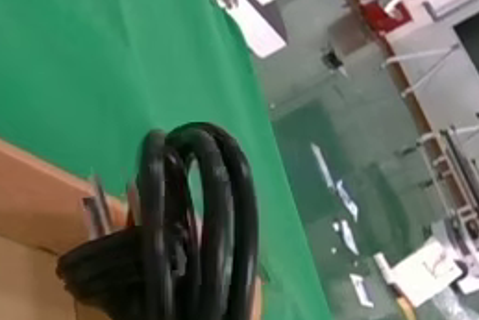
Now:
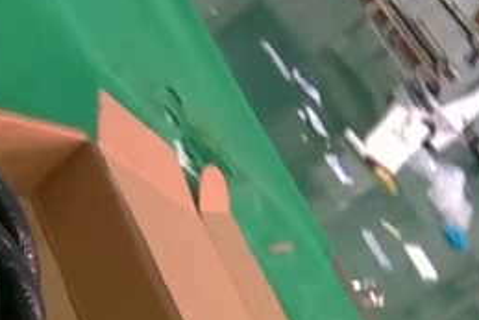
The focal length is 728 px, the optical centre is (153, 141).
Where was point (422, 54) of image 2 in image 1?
[468, 194]
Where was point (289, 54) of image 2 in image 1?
[336, 164]
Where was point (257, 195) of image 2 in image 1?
[288, 308]
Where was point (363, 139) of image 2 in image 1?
[392, 265]
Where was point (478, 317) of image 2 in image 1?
out of view
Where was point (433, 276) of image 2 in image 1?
out of view
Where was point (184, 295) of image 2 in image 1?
out of view
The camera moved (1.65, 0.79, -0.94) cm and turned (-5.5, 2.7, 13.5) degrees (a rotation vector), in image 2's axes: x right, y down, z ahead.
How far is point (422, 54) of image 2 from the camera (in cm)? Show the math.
Match in image 1: (468, 194)
Lens distortion: small
With the camera's turn undone = (468, 194) rotated by (5.5, -2.7, -13.5) degrees = (424, 55)
Shift in x = 424 - 422 = 2 px, too small to triangulate
Depth ≈ 592.7 cm
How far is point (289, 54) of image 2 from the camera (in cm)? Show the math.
Match in image 1: (336, 164)
Lens distortion: small
With the camera's turn undone = (336, 164) rotated by (5.5, -2.7, -13.5) degrees = (293, 56)
Shift in x = 293 - 289 = 4 px, too small to triangulate
Depth ≈ 415.3 cm
